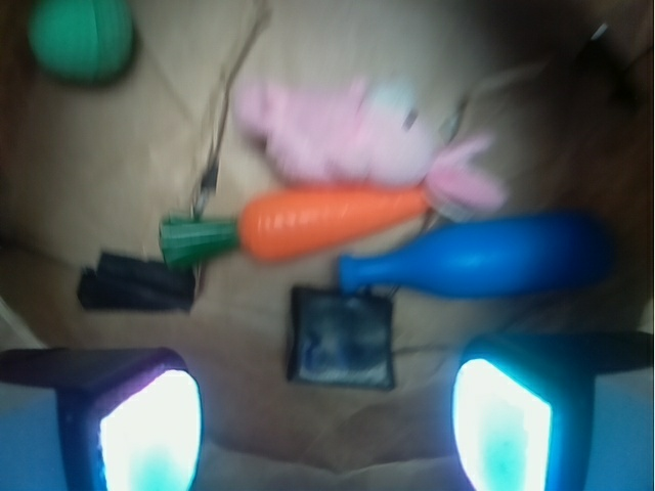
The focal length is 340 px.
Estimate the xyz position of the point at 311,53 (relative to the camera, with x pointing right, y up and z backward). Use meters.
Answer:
(0.000, 0.084, -0.142)

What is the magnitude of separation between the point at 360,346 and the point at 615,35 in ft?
0.467

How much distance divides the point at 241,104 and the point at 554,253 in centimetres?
13.0

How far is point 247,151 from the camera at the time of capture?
0.490ft

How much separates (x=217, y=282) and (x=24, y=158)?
0.348ft

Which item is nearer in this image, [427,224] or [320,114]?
[320,114]

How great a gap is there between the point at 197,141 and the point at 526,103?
0.486 ft

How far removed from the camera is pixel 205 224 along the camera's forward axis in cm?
13.7

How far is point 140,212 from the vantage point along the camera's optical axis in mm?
151

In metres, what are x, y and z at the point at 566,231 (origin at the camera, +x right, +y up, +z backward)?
(0.102, 0.008, -0.129)

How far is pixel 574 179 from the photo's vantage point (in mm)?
143

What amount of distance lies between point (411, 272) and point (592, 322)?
8.5 cm

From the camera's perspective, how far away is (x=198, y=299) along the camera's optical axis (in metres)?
0.164

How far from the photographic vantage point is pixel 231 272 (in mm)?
163

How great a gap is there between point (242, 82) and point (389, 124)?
0.068 meters

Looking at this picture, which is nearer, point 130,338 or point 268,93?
point 268,93

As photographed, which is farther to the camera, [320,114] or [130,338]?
[130,338]

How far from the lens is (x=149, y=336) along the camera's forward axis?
0.155 metres

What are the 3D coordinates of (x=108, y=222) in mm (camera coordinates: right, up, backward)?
(-93, 13, -152)

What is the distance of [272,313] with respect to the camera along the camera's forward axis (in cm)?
16.6

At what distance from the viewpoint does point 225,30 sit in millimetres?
138
